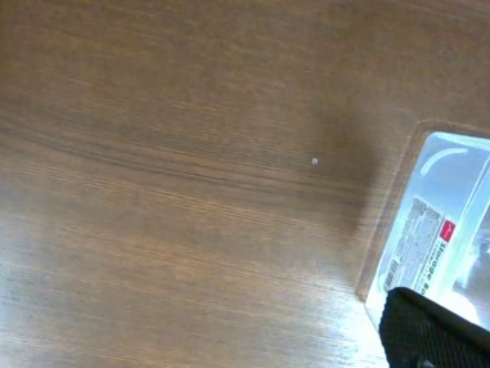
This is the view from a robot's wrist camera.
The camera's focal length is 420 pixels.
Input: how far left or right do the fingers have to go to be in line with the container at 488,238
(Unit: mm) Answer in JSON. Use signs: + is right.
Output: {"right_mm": 249}
